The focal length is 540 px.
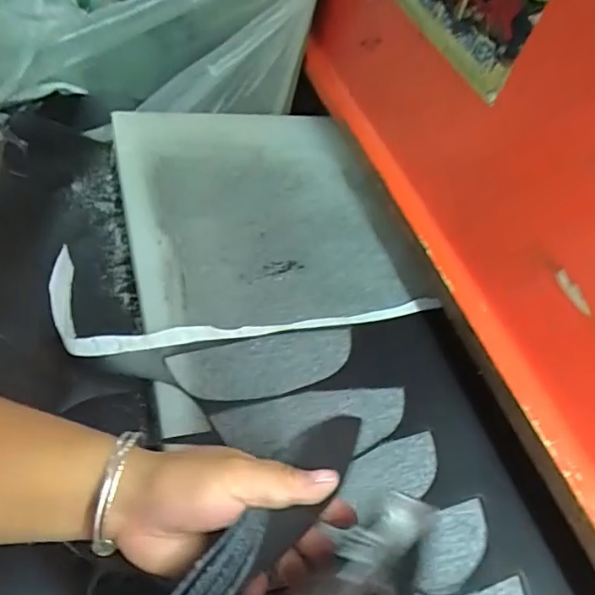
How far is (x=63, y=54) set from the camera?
71.1 cm

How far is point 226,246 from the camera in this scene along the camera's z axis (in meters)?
0.586

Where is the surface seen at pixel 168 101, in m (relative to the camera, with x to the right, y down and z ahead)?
(-0.159, -0.241, 0.670)

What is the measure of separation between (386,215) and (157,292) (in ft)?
0.902

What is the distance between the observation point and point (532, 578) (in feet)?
1.418

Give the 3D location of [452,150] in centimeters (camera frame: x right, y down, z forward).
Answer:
(13.3, -12.5, 46.4)

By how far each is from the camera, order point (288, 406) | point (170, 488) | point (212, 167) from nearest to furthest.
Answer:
point (170, 488)
point (288, 406)
point (212, 167)

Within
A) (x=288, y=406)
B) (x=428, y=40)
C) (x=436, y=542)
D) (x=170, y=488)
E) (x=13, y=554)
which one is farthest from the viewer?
(x=428, y=40)

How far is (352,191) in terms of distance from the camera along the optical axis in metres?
0.687

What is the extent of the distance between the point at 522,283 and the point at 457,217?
0.306 feet

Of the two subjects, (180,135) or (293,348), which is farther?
(180,135)

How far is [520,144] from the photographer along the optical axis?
46.1 centimetres

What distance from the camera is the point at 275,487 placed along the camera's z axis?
11.77 inches

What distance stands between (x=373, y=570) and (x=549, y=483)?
0.692 ft

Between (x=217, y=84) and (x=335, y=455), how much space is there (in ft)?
1.699

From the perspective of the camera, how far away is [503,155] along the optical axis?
466mm

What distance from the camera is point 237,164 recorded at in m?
0.659

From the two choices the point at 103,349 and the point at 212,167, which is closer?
the point at 103,349

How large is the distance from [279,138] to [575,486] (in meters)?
0.507

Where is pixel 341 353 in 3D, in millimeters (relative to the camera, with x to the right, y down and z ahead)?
(43, 55, 531)

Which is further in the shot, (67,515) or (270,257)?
(270,257)

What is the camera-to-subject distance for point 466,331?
0.503 meters

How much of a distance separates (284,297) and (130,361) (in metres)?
0.168
